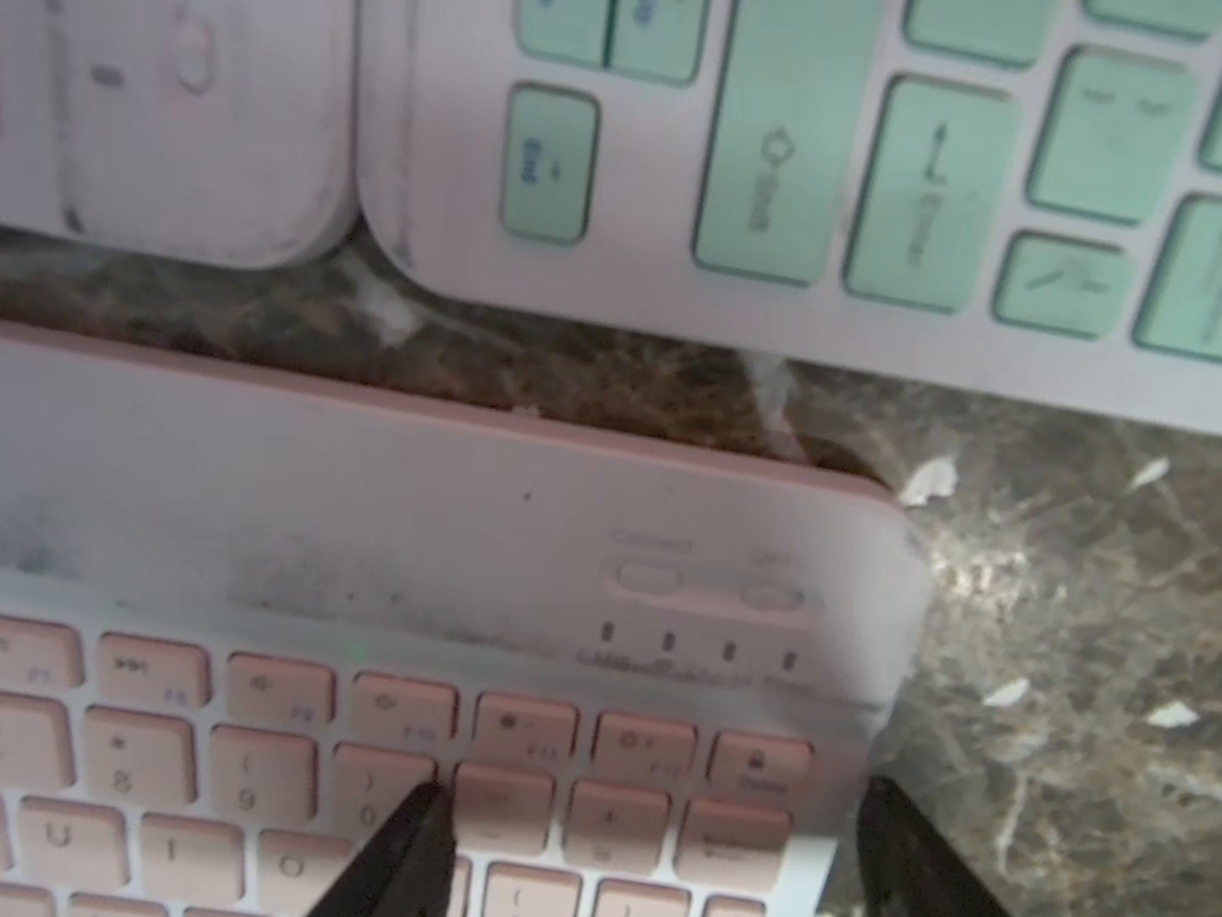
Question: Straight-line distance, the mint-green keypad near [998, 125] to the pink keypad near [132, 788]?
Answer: 5.4 inches

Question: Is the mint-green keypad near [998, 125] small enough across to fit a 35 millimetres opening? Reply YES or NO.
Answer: YES

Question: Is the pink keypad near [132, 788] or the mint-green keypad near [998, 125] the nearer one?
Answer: the mint-green keypad

